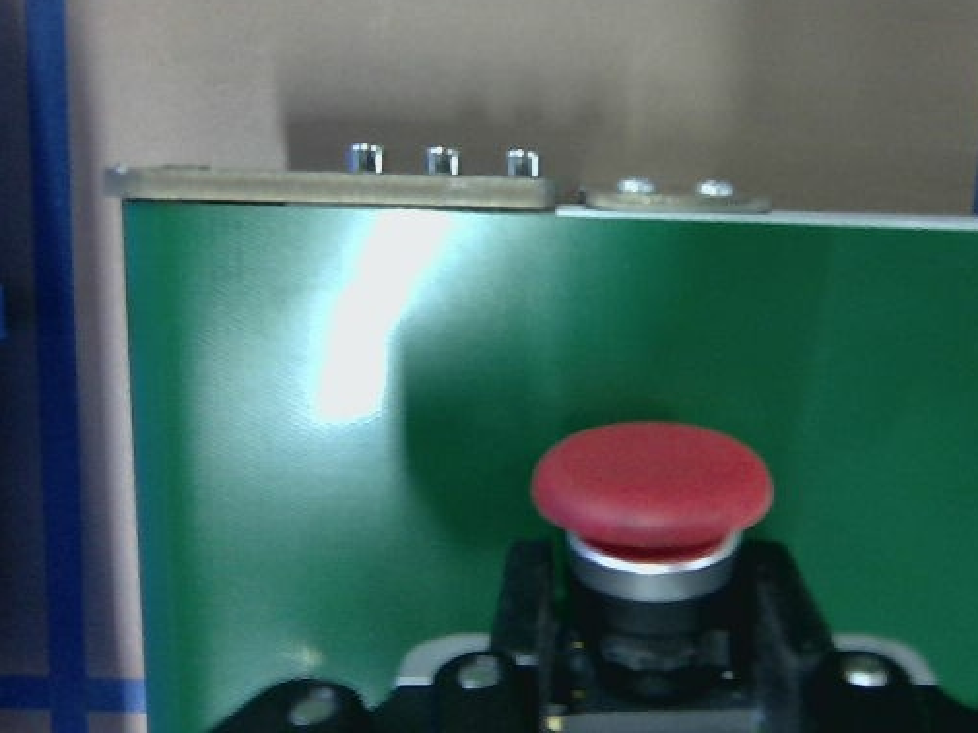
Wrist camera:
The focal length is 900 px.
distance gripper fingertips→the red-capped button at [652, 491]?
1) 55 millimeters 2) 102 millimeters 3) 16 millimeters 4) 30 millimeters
4) 30 millimeters
